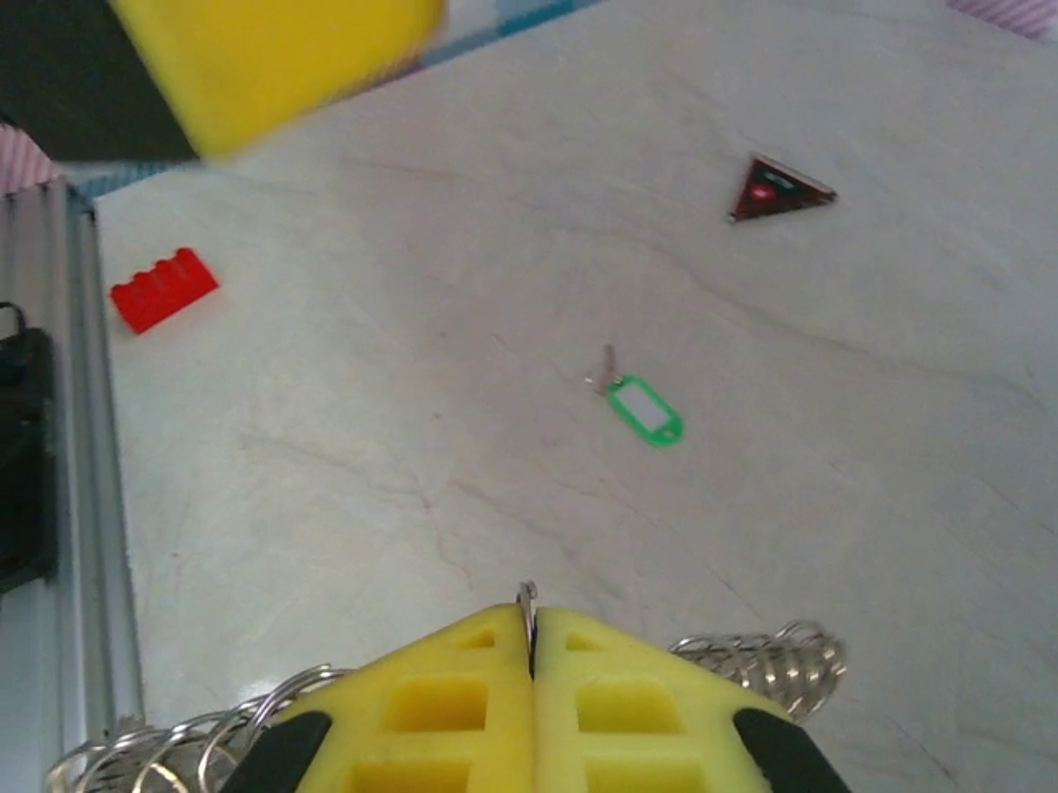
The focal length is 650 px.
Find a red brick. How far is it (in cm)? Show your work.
Position in the image: (166, 289)
Edge pixels: (119, 314), (205, 265)
Size in pixels = sqrt((205 - 119)^2 + (314 - 265)^2) = 99 px
Real size: about 6.4 cm
Depth = focal length * real size / size in pixels = 650 * 6.4 / 99 = 42.0 cm
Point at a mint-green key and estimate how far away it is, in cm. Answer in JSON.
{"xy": [642, 408], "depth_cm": 33.9}
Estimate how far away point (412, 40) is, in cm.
8.3
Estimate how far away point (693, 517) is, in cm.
30.3
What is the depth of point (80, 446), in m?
0.385
